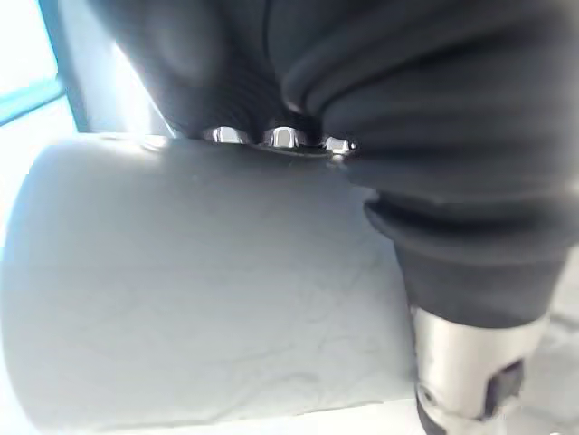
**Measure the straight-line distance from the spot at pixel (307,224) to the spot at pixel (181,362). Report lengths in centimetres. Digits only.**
4.7

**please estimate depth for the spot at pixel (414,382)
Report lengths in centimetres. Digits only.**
8.2

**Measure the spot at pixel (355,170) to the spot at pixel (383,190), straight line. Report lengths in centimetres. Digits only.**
0.8

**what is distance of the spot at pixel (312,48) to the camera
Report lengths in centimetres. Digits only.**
5.2

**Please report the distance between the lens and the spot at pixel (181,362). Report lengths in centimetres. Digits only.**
6.8

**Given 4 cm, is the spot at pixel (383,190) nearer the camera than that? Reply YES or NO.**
NO.

